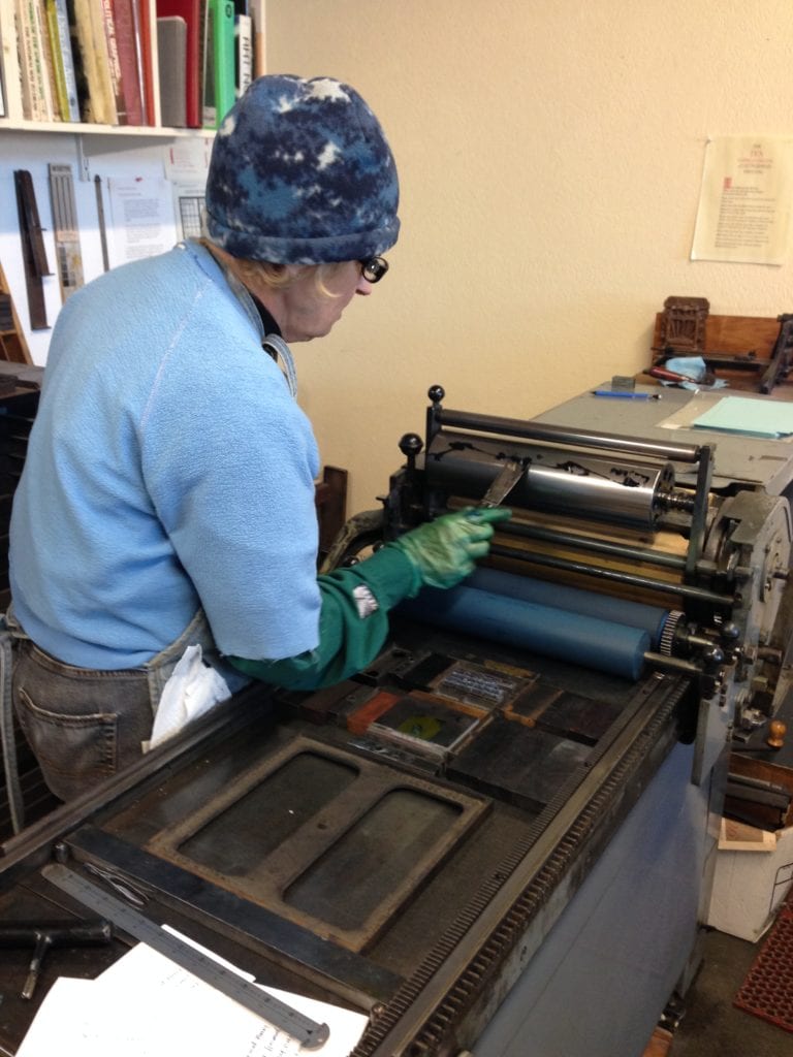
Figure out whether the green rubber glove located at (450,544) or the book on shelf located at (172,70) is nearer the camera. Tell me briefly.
The green rubber glove is the nearer one.
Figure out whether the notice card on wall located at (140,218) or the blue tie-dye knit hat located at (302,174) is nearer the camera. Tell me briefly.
The blue tie-dye knit hat is the nearer one.
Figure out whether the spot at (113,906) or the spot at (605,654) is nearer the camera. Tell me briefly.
The spot at (113,906) is the nearer one.
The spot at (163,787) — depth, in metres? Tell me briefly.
Its depth is about 1.68 m.
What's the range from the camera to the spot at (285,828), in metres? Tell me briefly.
About 1.64 m from the camera.
